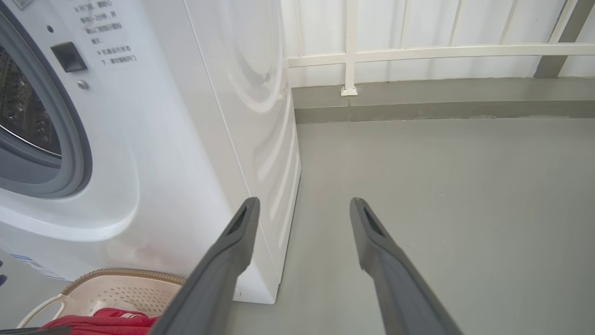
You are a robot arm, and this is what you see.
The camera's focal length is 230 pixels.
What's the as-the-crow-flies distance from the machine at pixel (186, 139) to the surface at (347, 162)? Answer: ~0.687 m
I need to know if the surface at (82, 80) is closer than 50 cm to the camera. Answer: yes
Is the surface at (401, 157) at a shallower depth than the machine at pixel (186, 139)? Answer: no
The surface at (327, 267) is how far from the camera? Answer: I'd estimate 0.529 m.
